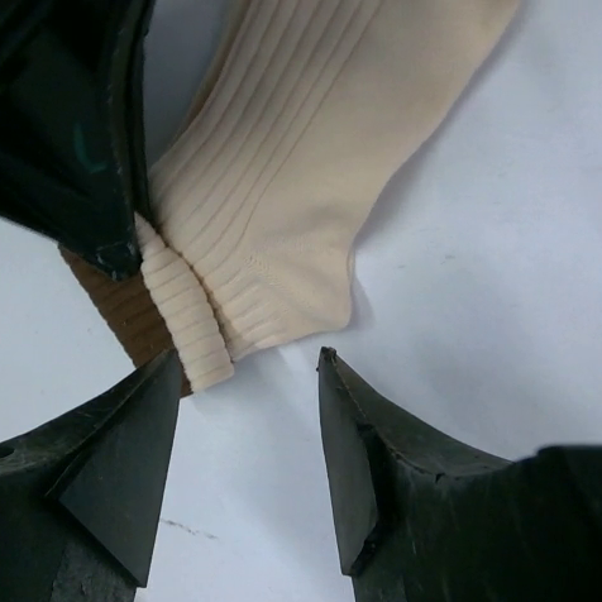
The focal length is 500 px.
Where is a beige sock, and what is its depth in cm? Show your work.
Pixel: (331, 89)
Opposite edges: (199, 111), (372, 204)
Size in pixels = sqrt((372 - 199)^2 + (204 - 111)^2) = 196 px
Actual size ≈ 7.2 cm
Depth = focal length * actual size / size in pixels = 500 * 7.2 / 196 = 18.4 cm
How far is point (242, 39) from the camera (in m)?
0.17
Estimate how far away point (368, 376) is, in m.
0.21
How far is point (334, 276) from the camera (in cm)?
19.2
